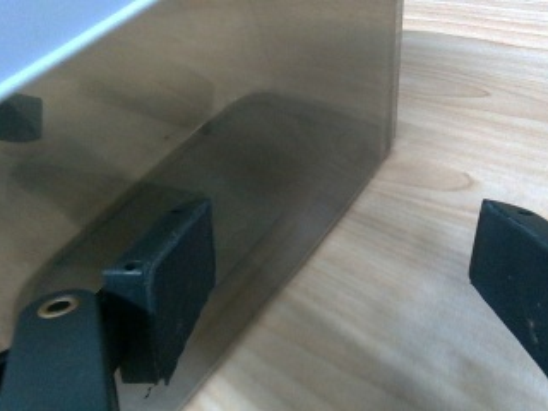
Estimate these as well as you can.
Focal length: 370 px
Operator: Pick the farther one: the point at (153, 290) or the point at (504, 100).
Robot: point at (504, 100)
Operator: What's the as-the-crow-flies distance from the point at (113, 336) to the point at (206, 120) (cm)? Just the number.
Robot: 4.8
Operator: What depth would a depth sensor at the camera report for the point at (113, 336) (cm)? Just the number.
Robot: 6.8
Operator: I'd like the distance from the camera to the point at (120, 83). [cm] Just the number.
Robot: 7.1
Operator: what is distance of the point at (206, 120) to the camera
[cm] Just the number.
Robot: 8.6
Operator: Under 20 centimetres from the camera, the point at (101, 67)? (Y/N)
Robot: Y.
